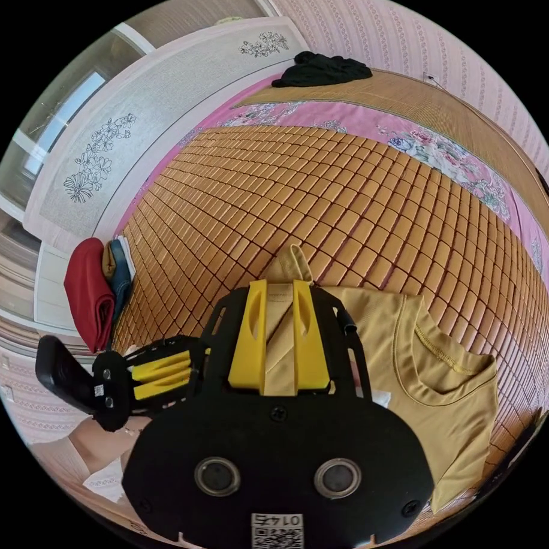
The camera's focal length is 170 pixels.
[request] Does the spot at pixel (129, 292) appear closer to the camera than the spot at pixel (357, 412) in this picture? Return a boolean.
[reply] false
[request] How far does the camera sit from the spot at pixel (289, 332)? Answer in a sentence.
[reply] Its depth is about 18.5 centimetres.
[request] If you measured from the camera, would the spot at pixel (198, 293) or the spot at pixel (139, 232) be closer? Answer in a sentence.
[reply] The spot at pixel (198, 293) is closer.
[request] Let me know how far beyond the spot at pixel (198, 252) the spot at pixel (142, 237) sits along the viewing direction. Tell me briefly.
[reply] Around 10.9 centimetres, I think.
